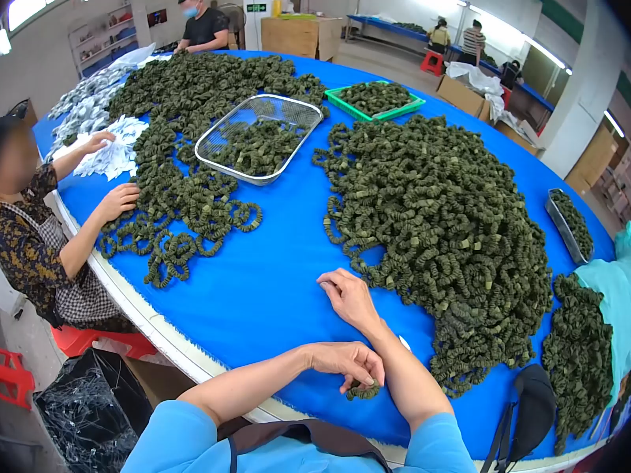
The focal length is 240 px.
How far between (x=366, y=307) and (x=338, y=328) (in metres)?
0.078

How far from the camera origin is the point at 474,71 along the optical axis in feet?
7.590

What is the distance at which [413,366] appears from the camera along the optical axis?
13.52 inches

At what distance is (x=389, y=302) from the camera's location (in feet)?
1.536

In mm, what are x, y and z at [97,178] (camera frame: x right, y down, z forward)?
(-804, -213, 602)

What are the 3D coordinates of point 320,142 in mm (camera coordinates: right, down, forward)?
(18, -293, 718)

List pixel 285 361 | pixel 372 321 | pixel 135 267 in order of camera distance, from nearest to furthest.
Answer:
1. pixel 285 361
2. pixel 372 321
3. pixel 135 267

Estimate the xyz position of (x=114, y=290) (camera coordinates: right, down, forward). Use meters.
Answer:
(-0.464, 0.131, 0.409)

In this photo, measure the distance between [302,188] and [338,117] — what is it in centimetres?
39.4

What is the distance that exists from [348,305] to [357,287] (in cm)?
3.5

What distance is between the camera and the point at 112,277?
16.69 inches

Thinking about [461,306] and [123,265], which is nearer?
[461,306]

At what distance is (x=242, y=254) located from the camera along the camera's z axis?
0.496 m

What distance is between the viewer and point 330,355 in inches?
13.57

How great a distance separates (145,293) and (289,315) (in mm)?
318

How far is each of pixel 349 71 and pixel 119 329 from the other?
5.735 feet

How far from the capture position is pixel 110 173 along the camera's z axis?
0.605 metres

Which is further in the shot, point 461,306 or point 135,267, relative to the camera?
point 135,267

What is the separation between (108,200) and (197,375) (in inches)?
19.51

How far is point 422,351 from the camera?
0.411 metres

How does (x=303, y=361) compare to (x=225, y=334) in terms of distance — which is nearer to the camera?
(x=303, y=361)

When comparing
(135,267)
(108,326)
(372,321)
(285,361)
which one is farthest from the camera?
(108,326)

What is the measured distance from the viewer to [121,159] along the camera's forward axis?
628mm
